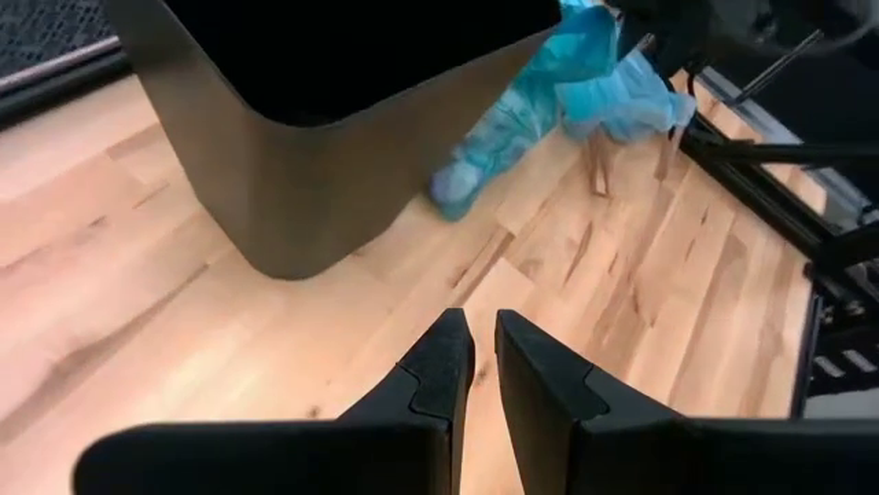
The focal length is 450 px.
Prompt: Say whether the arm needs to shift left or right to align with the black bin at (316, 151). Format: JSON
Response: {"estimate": "left"}

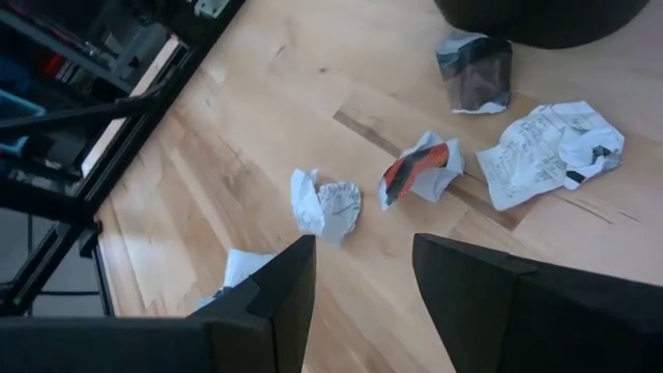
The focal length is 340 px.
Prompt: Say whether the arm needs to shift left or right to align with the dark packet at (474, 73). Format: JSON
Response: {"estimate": "right"}

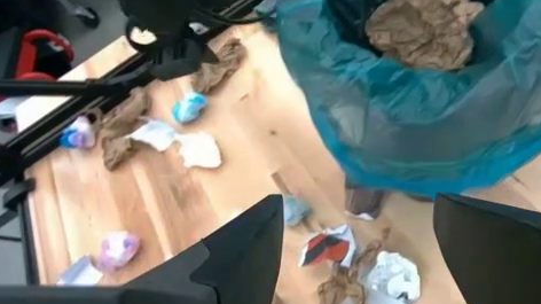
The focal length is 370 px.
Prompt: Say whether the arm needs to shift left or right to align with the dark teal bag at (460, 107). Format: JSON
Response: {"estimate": "right"}

